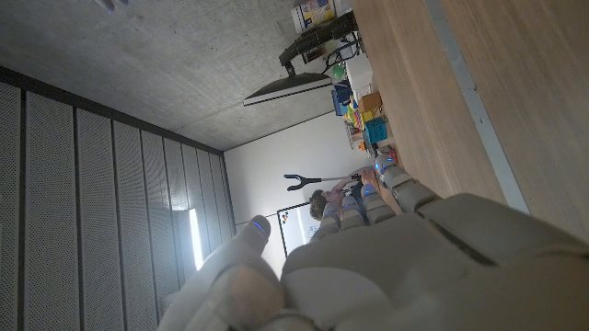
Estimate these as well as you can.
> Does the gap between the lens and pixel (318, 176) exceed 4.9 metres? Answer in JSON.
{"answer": false}
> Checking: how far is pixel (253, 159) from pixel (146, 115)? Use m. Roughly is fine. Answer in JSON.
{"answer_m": 1.1}
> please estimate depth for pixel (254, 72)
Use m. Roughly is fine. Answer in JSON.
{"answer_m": 1.5}
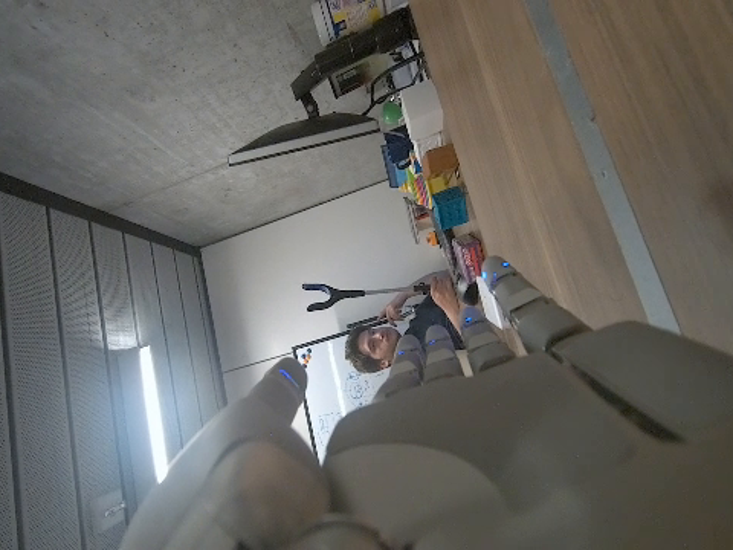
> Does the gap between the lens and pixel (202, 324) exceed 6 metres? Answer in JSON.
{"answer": false}
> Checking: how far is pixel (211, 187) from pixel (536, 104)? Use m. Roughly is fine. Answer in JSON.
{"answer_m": 1.9}
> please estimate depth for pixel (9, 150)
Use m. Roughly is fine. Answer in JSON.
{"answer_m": 1.2}
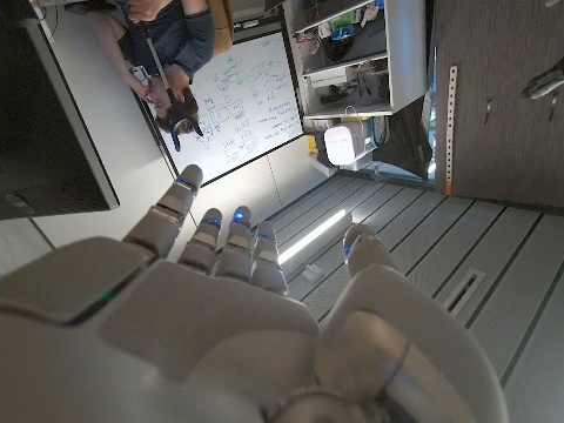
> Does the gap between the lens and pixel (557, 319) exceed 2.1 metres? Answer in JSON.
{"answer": false}
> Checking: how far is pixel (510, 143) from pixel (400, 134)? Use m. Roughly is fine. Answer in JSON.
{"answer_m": 0.7}
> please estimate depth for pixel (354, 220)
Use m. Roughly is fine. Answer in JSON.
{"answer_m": 2.3}
